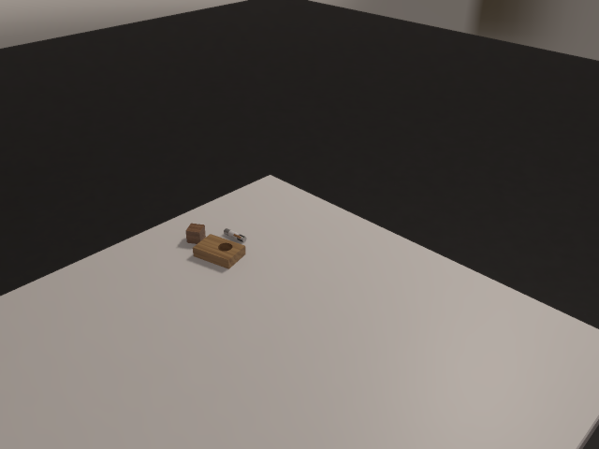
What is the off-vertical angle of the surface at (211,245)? 90°
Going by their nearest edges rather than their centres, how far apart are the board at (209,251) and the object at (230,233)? 23 mm
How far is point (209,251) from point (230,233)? 72 mm
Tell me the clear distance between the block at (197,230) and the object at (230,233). 31 mm
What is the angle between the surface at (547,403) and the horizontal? 0°
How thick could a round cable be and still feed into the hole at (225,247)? 24 mm
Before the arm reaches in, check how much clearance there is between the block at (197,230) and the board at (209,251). 11 mm
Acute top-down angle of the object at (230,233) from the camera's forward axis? 53°
